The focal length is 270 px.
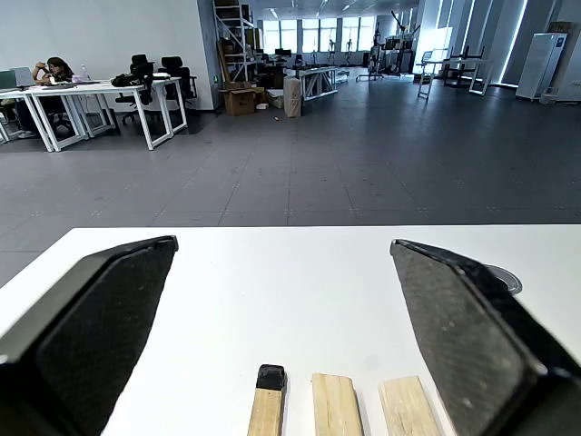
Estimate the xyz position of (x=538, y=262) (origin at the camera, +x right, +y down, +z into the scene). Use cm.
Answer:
(36.4, 4.3, 40.4)

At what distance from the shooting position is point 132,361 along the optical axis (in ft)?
0.237

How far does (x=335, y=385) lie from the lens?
0.244m

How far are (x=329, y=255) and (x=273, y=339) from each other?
166mm

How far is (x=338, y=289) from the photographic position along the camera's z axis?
1.212 feet

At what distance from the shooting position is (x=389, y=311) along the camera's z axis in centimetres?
33.7

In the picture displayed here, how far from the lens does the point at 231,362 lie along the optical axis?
0.937 ft

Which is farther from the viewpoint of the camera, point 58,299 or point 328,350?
point 328,350

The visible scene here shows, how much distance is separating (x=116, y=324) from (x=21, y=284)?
467 mm

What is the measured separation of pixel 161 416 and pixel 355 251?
0.318 meters

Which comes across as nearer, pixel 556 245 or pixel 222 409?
pixel 222 409

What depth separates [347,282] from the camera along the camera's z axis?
1.243ft

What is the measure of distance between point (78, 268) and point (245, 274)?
1.105 feet

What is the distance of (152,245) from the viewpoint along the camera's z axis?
0.273 feet

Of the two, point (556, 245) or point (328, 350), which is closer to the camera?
point (328, 350)

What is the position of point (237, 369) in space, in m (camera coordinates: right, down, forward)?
(-0.055, 0.139, 0.280)

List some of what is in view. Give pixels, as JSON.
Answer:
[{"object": "grey tiled floor", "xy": [362, 163]}]

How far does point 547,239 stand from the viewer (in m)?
0.447
